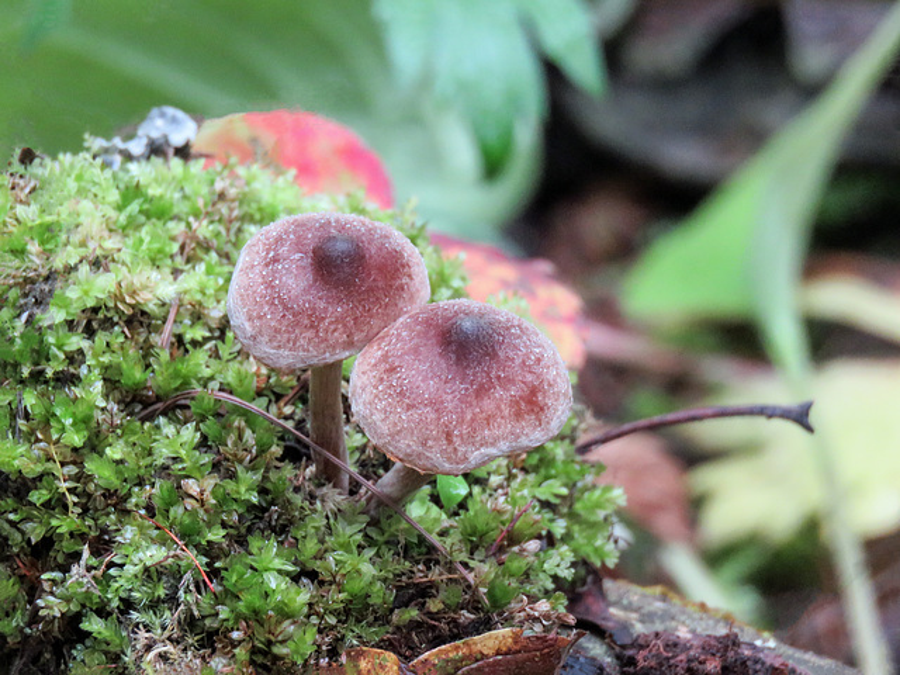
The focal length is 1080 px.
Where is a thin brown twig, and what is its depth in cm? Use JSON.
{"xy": [324, 454], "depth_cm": 11.6}
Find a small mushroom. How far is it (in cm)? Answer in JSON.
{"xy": [321, 304], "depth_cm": 10.1}
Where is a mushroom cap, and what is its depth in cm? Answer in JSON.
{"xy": [460, 387], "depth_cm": 9.8}
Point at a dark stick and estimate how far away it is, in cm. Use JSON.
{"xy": [702, 415], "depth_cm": 12.6}
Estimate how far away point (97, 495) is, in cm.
11.2
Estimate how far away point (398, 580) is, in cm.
11.3
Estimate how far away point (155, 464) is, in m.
0.113
